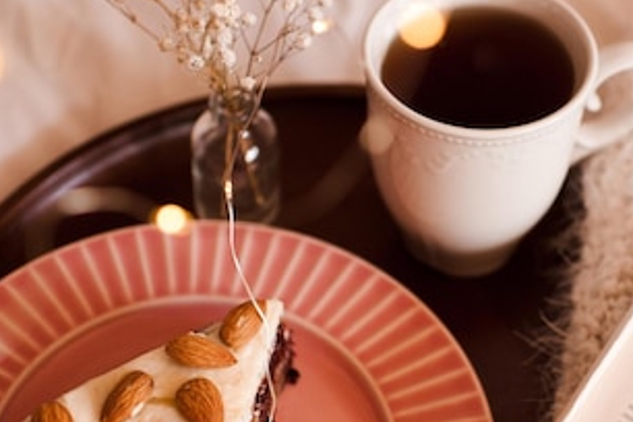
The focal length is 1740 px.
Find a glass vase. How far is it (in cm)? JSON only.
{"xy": [236, 160], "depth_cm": 67.7}
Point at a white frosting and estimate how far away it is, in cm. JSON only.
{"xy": [164, 418], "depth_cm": 58.3}
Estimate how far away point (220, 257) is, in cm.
65.6
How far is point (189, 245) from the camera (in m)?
0.656
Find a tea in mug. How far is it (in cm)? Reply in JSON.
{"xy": [483, 69], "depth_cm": 65.8}
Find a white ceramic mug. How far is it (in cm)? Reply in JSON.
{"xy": [493, 162], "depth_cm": 62.2}
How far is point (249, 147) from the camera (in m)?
0.678
